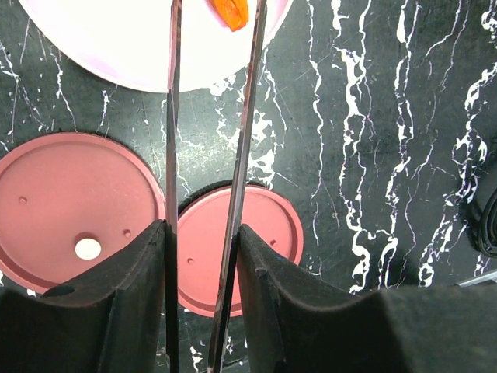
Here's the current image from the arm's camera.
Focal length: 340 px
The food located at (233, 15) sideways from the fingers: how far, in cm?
2.2 cm right
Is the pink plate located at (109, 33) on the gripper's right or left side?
left
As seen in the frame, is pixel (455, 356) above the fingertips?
no
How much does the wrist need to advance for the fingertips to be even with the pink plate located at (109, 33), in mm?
about 155 mm
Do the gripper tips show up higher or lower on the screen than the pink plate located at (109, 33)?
lower
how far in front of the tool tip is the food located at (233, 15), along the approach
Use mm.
about 173 mm
